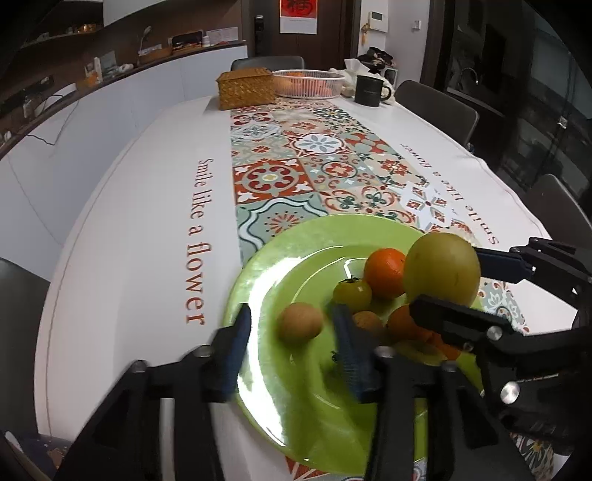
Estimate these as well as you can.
<question>If someone denied that the black mug is nearer the camera than the small round tan fruit at x=300, y=319, would they be wrong or right?</question>
<answer>Right</answer>
<question>In a camera frame with z pointing forward, is the z-offset from the small round tan fruit at x=300, y=319 to the black mug negative or positive?</question>
<answer>Positive</answer>
